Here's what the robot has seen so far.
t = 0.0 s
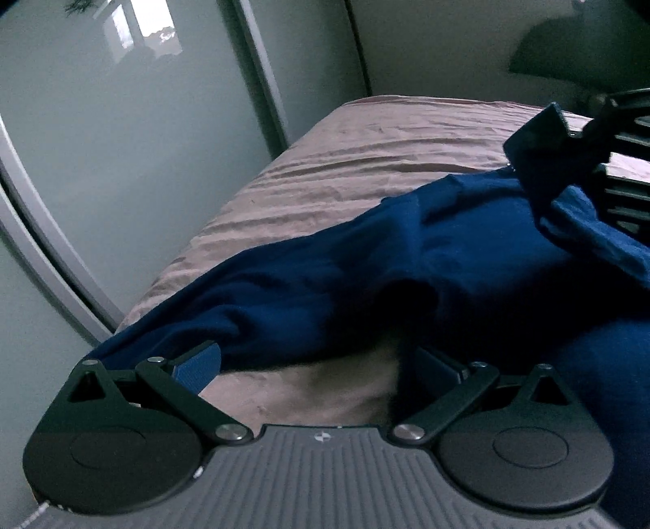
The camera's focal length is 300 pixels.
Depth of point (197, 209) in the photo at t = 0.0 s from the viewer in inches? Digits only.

27.5

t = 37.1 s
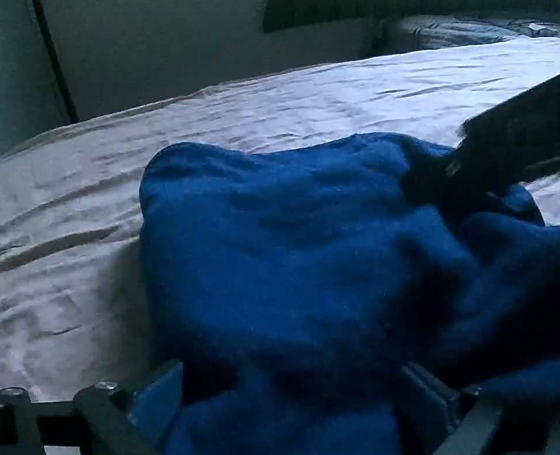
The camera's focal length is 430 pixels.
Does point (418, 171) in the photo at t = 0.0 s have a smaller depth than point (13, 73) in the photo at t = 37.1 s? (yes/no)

Yes.

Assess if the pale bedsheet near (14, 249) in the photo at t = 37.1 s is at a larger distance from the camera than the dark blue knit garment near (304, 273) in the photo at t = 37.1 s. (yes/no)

Yes.

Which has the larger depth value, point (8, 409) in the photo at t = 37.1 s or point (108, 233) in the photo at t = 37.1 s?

point (108, 233) in the photo at t = 37.1 s

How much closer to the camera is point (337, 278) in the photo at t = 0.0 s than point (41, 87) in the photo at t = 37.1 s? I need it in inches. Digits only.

40.9

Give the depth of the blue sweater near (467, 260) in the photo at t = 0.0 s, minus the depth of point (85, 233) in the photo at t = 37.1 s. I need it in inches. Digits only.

-4.3

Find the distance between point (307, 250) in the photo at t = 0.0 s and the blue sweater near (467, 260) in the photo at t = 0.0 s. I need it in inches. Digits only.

5.4

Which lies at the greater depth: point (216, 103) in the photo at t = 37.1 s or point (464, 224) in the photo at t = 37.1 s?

point (216, 103) in the photo at t = 37.1 s

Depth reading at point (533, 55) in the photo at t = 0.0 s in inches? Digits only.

33.5

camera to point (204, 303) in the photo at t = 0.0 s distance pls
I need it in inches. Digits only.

9.7

